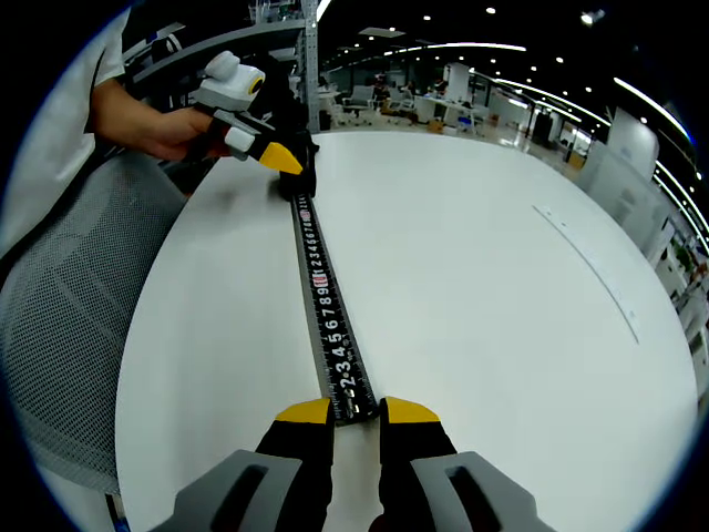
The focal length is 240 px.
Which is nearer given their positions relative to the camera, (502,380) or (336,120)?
(502,380)

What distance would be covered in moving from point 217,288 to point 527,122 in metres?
6.219

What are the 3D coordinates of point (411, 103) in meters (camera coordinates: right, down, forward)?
(1.146, -3.798, 3.888)

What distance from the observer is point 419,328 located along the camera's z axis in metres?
0.156

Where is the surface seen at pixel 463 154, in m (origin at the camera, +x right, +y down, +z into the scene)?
(0.247, -0.296, 0.453)

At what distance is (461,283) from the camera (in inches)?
7.18

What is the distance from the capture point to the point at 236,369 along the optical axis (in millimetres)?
132

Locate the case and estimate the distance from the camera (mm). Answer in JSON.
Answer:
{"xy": [297, 178], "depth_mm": 265}

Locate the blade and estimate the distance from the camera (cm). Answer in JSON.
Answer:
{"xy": [322, 288], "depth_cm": 17.5}

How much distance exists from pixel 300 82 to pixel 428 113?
13.181 feet

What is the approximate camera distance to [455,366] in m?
0.137

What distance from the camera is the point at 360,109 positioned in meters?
4.035

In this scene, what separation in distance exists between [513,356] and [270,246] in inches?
9.05

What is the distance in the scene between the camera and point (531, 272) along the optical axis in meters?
0.192

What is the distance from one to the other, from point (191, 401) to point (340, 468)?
10.6 centimetres

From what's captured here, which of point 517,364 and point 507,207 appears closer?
point 517,364

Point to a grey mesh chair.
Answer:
(67, 321)

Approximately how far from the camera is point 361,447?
106 millimetres

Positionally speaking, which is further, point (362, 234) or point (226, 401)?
point (362, 234)

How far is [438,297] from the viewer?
0.173 metres
